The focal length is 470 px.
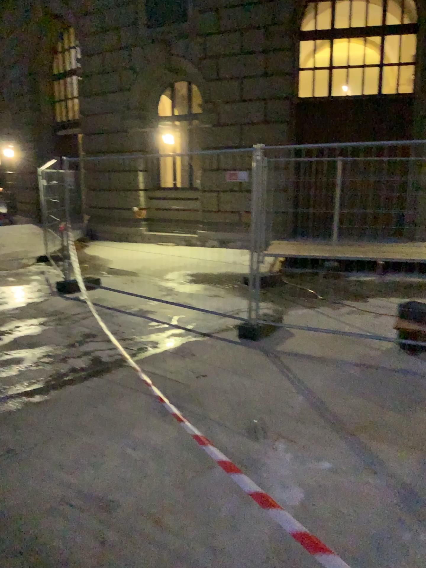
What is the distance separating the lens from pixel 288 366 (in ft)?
13.7

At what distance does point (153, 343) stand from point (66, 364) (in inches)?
36.4

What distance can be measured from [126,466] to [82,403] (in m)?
0.90

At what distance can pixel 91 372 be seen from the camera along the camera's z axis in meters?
3.97

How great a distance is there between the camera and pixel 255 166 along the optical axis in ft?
15.3

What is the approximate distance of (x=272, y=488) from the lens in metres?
2.44

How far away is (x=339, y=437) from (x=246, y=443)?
0.60 metres

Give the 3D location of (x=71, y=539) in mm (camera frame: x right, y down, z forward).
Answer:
(-621, 1151, 2078)

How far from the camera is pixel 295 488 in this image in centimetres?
244

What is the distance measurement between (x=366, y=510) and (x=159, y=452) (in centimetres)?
117

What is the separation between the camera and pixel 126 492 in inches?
94.2

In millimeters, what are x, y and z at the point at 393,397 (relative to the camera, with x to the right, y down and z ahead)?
(1359, 898, 3551)

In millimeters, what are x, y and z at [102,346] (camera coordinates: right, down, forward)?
(-1080, 671, 4633)

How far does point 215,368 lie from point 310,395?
91 centimetres

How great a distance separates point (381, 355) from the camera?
4391 mm

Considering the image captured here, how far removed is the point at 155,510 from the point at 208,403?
1.21m

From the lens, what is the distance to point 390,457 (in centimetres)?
276

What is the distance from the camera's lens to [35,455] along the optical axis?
2738 millimetres
